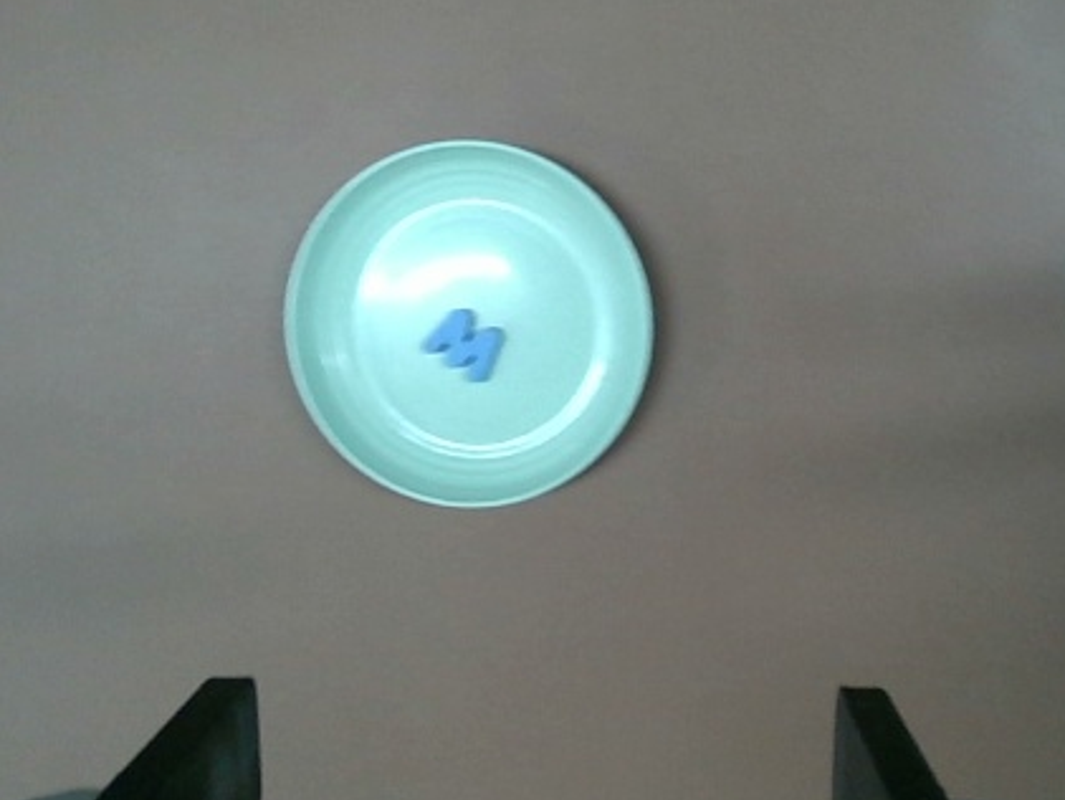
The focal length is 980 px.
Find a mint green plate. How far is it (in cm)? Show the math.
Position in the image: (552, 254)
Edges: (284, 324), (653, 324)
Apparent span = 653 − 284 = 369 px
Actual span ≈ 20.3 cm
Distance from the camera = focal length × actual span ÷ apparent span = 980 × 20.3 ÷ 369 = 53.9 cm
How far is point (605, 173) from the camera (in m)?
0.543
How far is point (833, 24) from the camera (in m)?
0.526
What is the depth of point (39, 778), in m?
0.607
